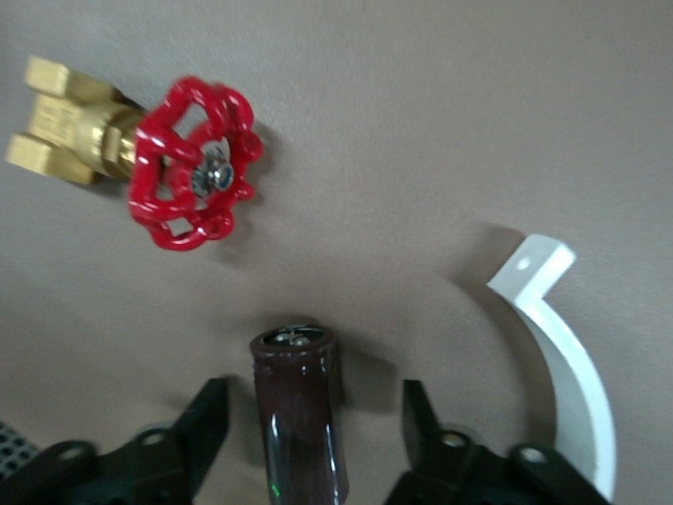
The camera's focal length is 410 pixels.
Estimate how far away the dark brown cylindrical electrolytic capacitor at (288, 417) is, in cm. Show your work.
Physical size: about 2.6 cm
Edges: (260, 421), (338, 412)
Size in the image = sqrt((338 - 260)^2 + (421 - 412)^2) = 79 px
Distance = focal length * physical size / size in the image = 410 * 2.6 / 79 = 13.5 cm
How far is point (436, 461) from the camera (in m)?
0.102
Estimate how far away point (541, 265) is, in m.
0.133
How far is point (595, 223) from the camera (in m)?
0.154
